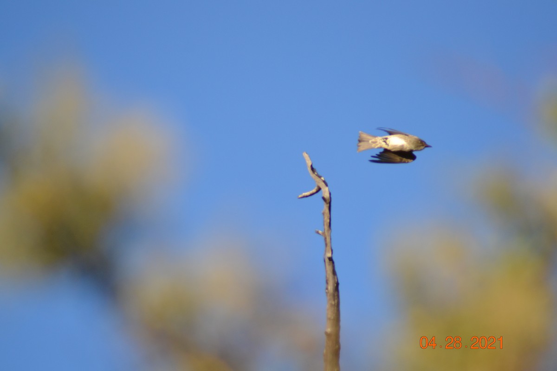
Tell me the distance from the viewpoint to the bird in flight. Answer in meters. Answer in JSON.
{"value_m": 1.62}
